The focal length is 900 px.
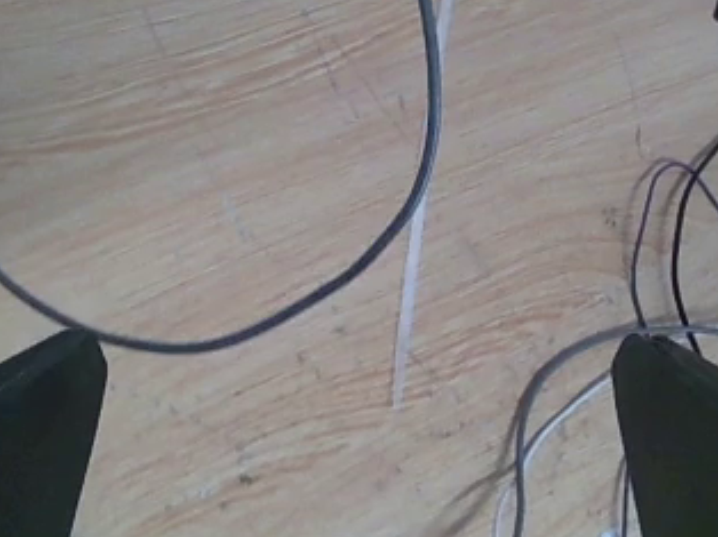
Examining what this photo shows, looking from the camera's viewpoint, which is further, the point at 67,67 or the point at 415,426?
the point at 415,426

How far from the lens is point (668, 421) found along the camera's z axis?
12.2 centimetres

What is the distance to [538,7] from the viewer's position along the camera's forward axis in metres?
0.386

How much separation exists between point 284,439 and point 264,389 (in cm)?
1.7

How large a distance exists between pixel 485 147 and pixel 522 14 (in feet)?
0.225

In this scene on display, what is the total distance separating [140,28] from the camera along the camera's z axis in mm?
304

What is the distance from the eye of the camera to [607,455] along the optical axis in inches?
13.50

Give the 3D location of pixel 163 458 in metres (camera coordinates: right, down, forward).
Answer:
(-0.059, 0.057, 0.272)

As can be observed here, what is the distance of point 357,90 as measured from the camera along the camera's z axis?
33.5cm

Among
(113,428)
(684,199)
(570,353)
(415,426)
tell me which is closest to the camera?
(113,428)

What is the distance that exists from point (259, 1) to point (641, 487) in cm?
24.6

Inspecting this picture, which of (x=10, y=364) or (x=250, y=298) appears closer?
(x=10, y=364)

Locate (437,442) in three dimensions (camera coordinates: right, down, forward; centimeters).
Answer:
(2.8, 6.0, 31.3)

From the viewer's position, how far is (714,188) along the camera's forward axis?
405mm

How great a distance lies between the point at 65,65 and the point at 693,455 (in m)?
0.241

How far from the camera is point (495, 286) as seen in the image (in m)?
0.340

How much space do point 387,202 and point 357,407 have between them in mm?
77

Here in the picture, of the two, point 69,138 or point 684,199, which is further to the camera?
point 684,199

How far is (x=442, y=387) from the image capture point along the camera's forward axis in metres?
0.319

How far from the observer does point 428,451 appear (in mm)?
311

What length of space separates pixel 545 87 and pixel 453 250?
0.091 meters

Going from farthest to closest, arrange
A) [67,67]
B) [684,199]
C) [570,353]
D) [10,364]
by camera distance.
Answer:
[684,199]
[570,353]
[67,67]
[10,364]

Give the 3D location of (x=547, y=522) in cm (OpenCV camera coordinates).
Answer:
(6.8, 9.1, 32.4)
